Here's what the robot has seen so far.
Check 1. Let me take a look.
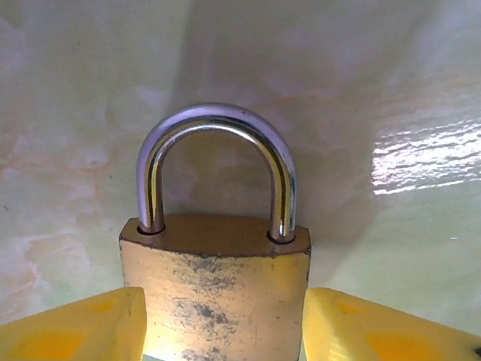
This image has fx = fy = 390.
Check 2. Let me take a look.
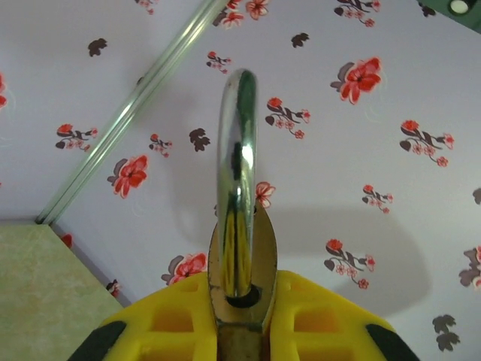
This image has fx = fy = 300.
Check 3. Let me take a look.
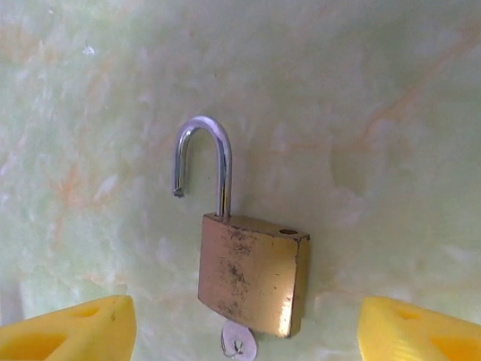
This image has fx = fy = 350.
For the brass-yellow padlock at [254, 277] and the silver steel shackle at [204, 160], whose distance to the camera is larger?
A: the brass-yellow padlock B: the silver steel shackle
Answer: B
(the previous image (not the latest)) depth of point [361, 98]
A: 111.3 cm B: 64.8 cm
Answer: B
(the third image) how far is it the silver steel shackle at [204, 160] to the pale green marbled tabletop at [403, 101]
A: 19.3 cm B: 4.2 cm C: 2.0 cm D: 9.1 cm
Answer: D
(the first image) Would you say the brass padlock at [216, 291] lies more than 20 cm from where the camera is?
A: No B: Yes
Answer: A
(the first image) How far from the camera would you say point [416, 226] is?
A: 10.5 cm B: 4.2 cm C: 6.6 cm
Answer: A
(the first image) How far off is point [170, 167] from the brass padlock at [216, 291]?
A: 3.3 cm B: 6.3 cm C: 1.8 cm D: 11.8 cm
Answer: A
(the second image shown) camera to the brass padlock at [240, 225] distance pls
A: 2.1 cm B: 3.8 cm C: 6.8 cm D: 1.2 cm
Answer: C
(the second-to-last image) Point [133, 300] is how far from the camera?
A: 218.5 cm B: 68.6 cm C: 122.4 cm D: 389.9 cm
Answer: B
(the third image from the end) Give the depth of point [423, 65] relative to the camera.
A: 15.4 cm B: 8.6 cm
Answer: B
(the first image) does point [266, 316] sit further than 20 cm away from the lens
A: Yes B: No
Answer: B
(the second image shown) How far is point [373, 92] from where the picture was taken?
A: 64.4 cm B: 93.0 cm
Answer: A
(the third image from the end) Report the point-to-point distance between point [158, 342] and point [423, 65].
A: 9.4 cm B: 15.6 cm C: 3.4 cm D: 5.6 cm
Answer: A
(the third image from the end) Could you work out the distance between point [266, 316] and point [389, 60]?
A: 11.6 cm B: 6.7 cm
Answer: B
